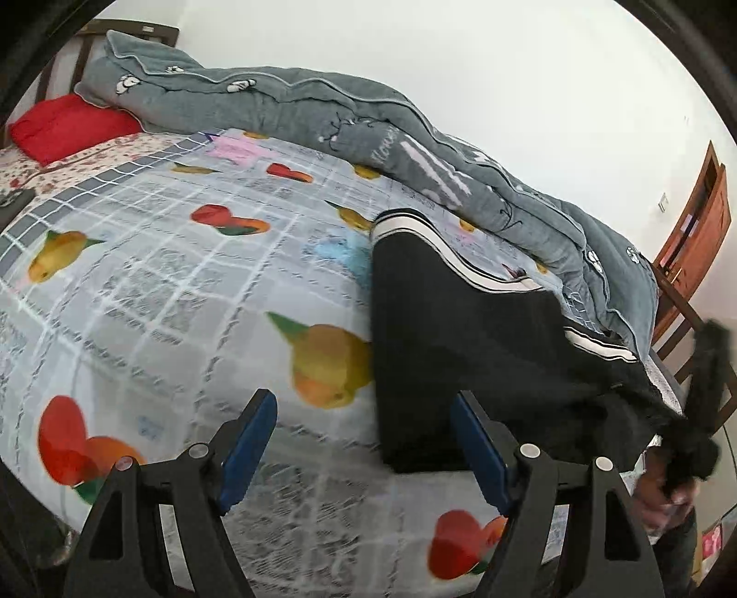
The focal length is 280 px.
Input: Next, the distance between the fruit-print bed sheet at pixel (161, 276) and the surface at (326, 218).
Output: approximately 206 mm
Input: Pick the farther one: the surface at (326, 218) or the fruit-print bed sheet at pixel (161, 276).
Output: the surface at (326, 218)
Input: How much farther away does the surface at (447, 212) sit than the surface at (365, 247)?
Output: approximately 256 mm
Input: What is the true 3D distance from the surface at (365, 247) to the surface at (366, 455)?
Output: approximately 220 mm
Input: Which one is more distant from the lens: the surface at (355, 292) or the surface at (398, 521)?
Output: the surface at (355, 292)
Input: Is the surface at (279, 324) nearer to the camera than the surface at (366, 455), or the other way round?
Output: the surface at (366, 455)
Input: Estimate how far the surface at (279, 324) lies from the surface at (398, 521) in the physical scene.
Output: approximately 139 mm
